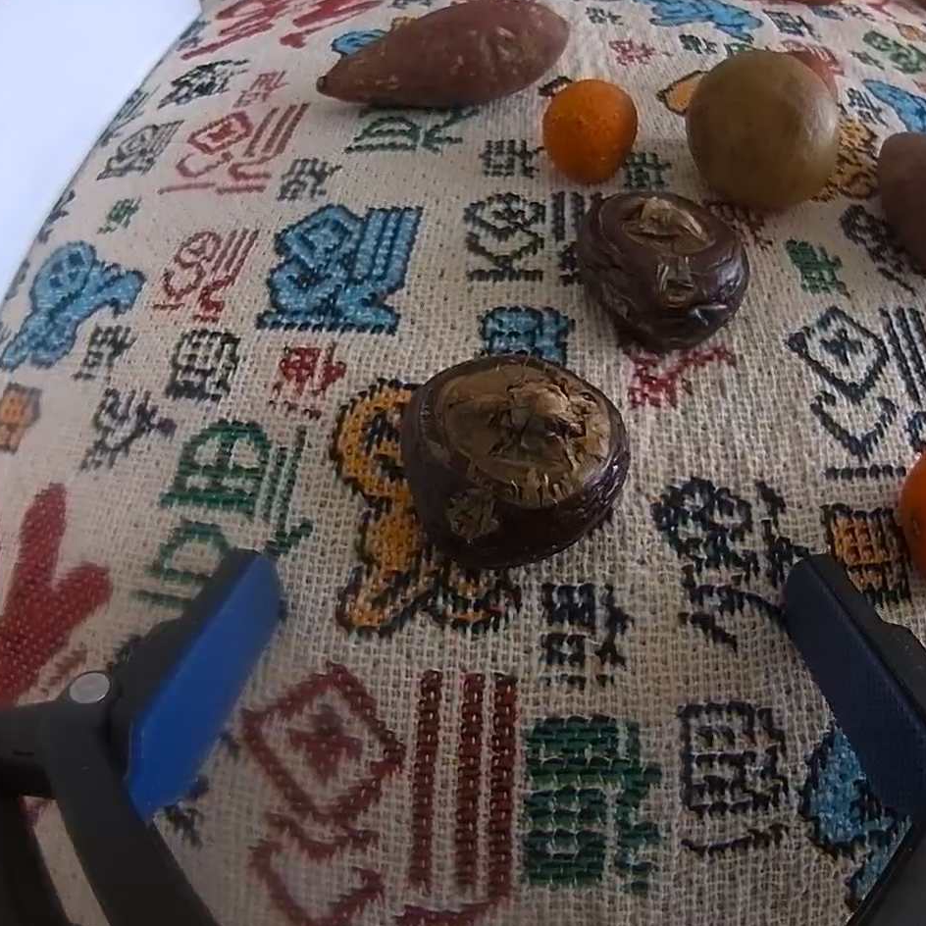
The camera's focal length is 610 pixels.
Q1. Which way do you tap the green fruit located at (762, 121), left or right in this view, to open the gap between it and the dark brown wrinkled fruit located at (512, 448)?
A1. right

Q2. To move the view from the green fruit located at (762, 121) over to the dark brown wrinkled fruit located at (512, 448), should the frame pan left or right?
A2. left

